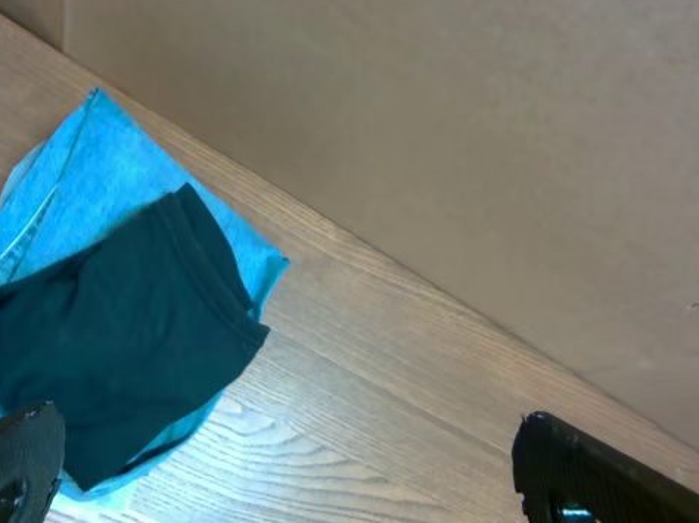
Query: I need the approach-axis distance from the fingertips to the cloth at pixel column 118, row 336. [centimeters] Number only.
Result: 20.2
Query: Which way is the cloth at pixel column 118, row 336 from the fingertips, left or right, and how far in centimeters? Number only. Positive means left.
Result: 12.0
